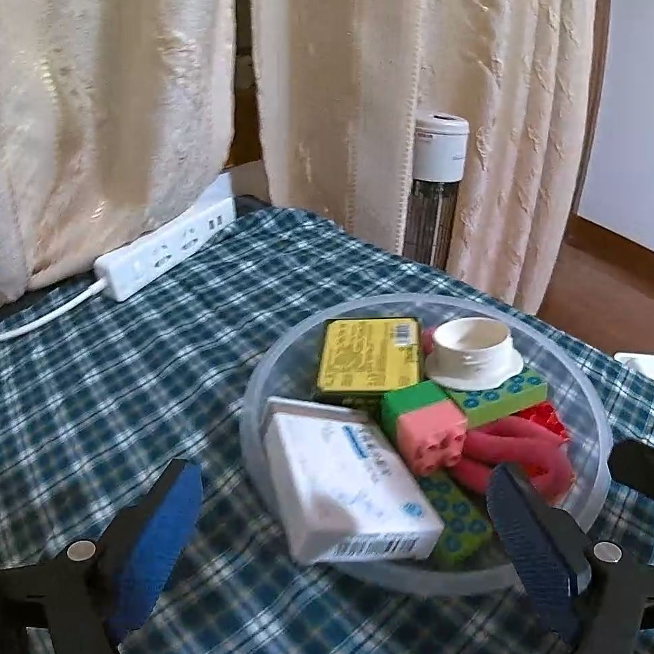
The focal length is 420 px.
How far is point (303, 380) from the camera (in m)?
0.270
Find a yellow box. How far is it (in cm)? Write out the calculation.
Position in the image: (372, 355)
Opposite edges: (320, 356), (420, 356)
Size in pixels = 420 - 320 = 100 px
Real size ≈ 6.2 cm
Depth = focal length * real size / size in pixels = 420 * 6.2 / 100 = 26.0 cm
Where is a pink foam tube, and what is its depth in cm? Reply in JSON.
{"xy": [517, 446], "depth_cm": 20.3}
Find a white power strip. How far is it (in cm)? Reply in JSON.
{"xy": [165, 249], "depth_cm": 40.1}
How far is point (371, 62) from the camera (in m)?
0.435
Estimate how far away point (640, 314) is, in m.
1.681
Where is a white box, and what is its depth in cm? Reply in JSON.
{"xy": [314, 453], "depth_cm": 19.0}
